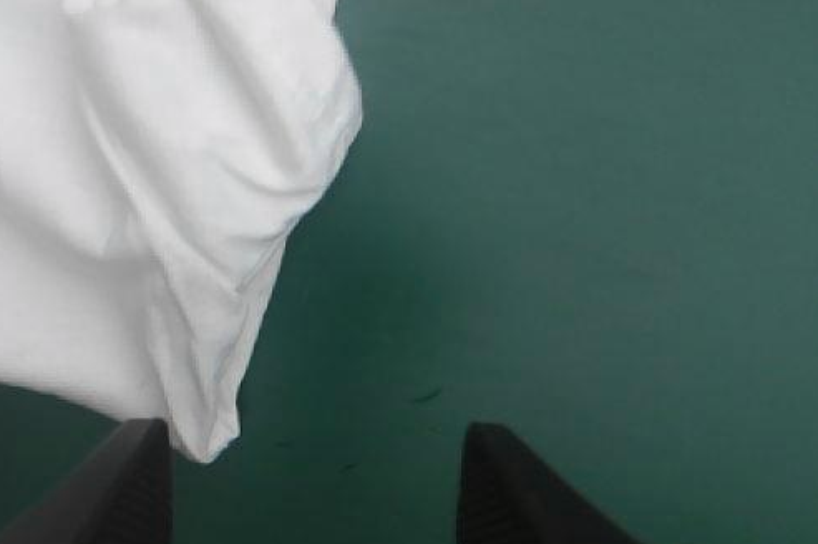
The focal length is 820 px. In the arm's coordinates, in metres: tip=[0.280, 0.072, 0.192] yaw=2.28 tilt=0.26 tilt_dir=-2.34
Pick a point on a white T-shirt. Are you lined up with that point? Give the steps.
White T-shirt: pixel (63, 120)
Where the gripper would land: (320, 339)
Error right in the picture ≈ -0.069 m
Error up in the picture ≈ 0.059 m
Picture right, in the arm's axes = (cos(yaw), sin(yaw)) = (cos(2.28), sin(2.28)) = (-0.651, 0.759)
Picture up, in the arm's axes = (-sin(yaw), cos(yaw)) = (-0.759, -0.651)
Move = error right · picture right + error up · picture up = -0.069 · (-0.651, 0.759) + 0.059 · (-0.759, -0.651) = (0.000, -0.091) m
Target = tip + move = (0.280, 0.072) + (0.000, -0.091) = (0.280, -0.019) m
Distance to move = √(0.000² + (-0.091)²) = 0.091 m
Lined up (within 0.02 m)? 0.091 ≥ 0.02, so no
